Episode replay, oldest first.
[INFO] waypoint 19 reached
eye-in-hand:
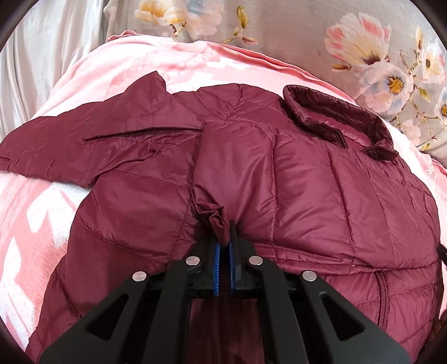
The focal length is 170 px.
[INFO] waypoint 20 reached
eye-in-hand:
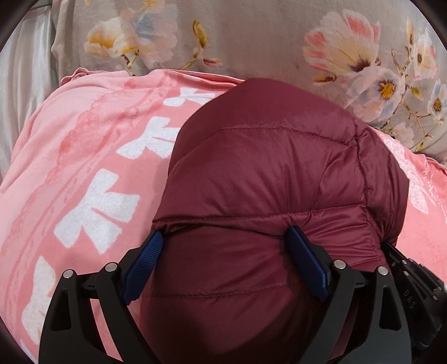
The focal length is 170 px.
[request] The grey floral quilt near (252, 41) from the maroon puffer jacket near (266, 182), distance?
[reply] roughly 336 mm
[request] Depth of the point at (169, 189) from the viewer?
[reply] roughly 117 mm
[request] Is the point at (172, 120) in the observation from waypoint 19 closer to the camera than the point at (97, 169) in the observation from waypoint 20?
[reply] yes
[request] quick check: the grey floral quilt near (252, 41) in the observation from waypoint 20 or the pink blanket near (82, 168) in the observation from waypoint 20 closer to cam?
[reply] the pink blanket
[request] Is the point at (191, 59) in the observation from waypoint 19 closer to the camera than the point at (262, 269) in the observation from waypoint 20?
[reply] no
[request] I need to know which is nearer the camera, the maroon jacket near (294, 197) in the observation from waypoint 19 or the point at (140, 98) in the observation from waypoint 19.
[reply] the maroon jacket near (294, 197) in the observation from waypoint 19
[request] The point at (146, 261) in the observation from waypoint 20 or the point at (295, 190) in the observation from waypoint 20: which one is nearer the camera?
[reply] the point at (146, 261) in the observation from waypoint 20
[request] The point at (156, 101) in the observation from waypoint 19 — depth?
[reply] roughly 166 mm
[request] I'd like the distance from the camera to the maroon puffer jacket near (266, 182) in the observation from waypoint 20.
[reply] roughly 99 mm
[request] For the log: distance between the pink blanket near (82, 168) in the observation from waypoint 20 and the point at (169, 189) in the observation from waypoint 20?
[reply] roughly 203 mm
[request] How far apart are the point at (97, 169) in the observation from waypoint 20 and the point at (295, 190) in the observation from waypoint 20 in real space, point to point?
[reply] roughly 248 mm
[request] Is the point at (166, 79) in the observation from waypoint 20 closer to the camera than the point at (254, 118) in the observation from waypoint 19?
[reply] no
